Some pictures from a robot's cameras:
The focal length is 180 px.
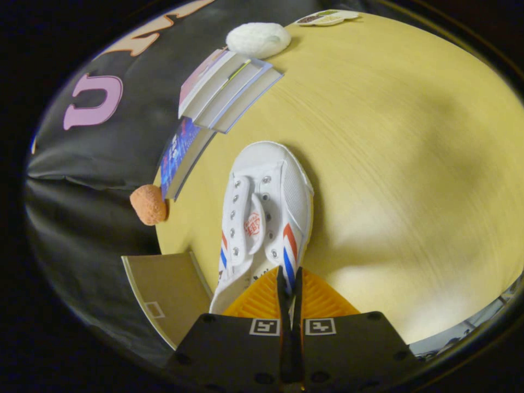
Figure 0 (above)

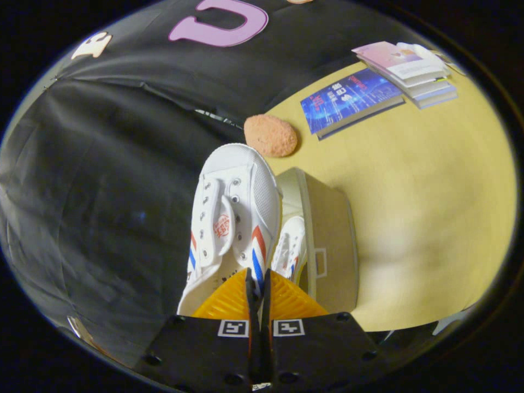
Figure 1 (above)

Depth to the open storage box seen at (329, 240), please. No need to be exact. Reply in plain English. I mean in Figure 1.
It's about 21 centimetres away.
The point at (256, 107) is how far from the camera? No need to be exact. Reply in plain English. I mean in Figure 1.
The camera is 72 centimetres from the point at (256, 107).
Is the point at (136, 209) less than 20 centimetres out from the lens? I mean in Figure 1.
no
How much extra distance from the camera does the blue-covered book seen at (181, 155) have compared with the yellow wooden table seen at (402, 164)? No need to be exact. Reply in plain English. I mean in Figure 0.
The blue-covered book seen at (181, 155) is 25 centimetres farther back.
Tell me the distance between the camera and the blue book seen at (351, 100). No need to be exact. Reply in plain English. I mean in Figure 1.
33 centimetres or so.
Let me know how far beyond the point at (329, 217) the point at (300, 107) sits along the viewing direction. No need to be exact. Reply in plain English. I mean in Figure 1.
The point at (300, 107) sits 29 centimetres further back.
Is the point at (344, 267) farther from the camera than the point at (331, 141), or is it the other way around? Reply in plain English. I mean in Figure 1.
That would be the point at (331, 141).
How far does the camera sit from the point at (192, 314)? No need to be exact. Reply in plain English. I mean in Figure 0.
Roughly 25 centimetres.
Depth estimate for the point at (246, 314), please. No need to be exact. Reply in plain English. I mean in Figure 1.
8 centimetres.
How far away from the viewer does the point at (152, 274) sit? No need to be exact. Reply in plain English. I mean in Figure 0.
Depth: 27 centimetres.
